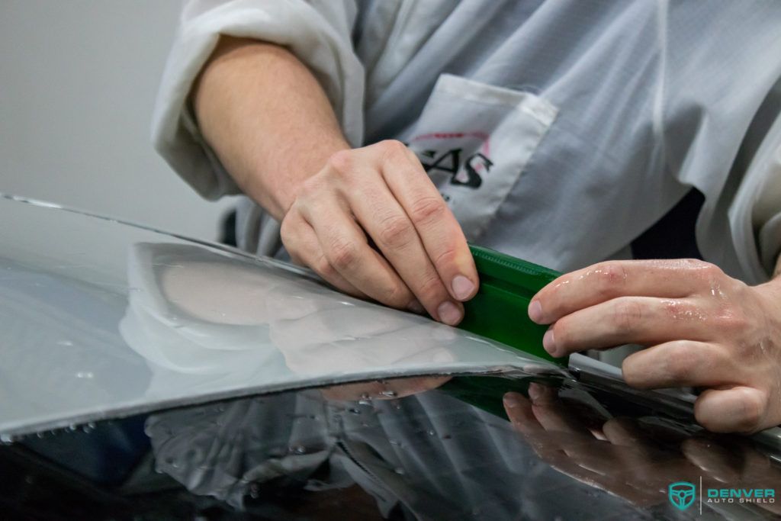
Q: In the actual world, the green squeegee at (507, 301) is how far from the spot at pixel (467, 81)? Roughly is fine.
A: 266mm.
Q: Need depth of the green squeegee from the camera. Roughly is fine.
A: 559mm.
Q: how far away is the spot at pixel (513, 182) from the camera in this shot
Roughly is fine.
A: 782mm.
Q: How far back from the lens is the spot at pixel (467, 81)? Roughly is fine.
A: 781mm.
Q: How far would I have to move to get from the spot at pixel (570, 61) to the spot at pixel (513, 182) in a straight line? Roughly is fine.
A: 92mm.
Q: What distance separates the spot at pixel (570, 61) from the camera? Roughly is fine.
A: 776mm.
